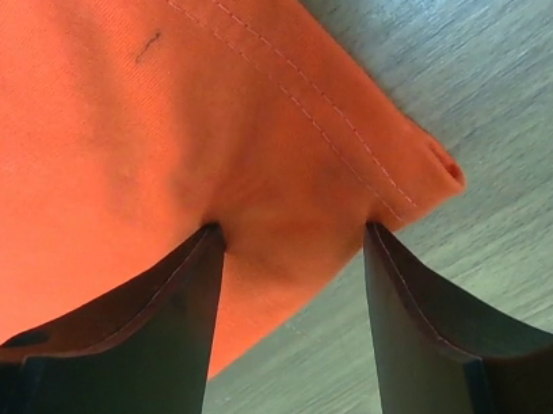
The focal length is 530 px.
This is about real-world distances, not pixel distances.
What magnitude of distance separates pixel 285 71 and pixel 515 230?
0.09 meters

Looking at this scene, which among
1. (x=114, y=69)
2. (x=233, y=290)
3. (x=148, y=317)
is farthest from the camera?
(x=233, y=290)

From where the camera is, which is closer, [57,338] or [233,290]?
[57,338]

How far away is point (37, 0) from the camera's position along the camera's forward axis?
4.45 inches

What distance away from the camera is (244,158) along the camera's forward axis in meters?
0.14

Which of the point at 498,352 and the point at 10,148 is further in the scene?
the point at 10,148

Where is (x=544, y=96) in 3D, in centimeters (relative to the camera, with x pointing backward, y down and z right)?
(-12.9, -2.8, 6.8)

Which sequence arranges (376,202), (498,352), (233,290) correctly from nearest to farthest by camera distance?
(498,352)
(376,202)
(233,290)

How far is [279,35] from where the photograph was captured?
0.12m

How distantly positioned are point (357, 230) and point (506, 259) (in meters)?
0.05

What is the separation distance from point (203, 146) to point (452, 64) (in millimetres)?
65

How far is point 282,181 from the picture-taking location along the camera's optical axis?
0.14m

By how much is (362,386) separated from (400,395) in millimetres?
119

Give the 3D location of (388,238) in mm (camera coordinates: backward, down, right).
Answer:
(-130, 8, 28)

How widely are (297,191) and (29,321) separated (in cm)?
10.2

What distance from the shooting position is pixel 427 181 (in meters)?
0.14

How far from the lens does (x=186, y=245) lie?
0.423 feet

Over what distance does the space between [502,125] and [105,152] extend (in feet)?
0.34

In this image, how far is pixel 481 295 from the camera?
0.18 meters

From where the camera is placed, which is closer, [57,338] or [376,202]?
[57,338]

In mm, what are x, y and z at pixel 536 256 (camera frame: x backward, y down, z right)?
(-165, 16, 83)

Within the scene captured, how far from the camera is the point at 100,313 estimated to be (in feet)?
0.29

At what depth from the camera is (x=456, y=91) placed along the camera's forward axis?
0.421ft
